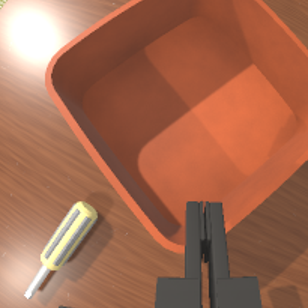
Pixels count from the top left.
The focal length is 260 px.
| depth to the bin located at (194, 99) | 250mm |
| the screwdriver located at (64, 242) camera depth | 223mm |
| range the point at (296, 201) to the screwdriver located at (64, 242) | 233mm |
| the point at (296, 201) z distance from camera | 237mm |
